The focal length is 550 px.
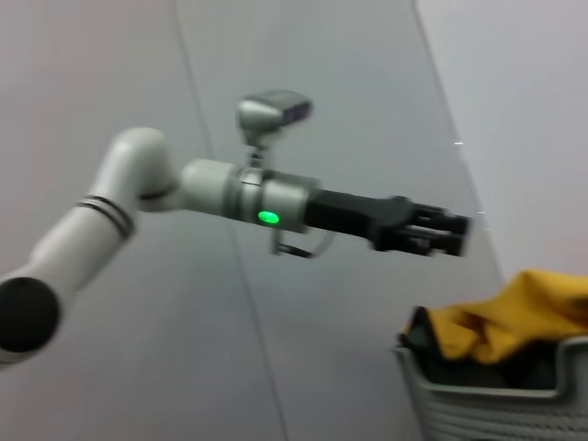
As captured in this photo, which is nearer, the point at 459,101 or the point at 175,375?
the point at 175,375

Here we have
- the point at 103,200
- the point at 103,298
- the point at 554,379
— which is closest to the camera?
the point at 554,379

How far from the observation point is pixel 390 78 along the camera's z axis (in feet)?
2.952

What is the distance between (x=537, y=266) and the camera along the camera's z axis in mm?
809

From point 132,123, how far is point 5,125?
155 mm

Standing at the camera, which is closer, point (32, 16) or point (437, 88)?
point (32, 16)

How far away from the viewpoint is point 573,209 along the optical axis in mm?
715

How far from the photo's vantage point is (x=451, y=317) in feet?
1.789

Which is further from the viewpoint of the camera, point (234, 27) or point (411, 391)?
point (234, 27)

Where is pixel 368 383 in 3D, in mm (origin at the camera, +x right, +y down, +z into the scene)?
(98, 233, 803)

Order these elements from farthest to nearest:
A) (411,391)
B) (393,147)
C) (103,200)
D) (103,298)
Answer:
(393,147)
(103,298)
(411,391)
(103,200)

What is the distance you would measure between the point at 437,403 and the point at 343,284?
30.7 cm

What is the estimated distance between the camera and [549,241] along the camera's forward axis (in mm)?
770

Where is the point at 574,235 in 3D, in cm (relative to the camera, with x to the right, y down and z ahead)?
(35.3, 1.8, 72.3)

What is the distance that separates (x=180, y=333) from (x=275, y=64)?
41.6 cm

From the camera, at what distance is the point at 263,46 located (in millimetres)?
842

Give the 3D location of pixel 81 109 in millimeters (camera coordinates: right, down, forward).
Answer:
(-292, -150, 749)

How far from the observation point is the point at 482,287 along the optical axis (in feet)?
2.909

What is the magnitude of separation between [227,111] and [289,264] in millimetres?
240

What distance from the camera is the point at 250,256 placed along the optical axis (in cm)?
78.4

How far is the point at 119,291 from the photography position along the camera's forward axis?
72.5cm

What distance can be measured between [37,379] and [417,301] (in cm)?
53.0

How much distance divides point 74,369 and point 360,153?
501 millimetres
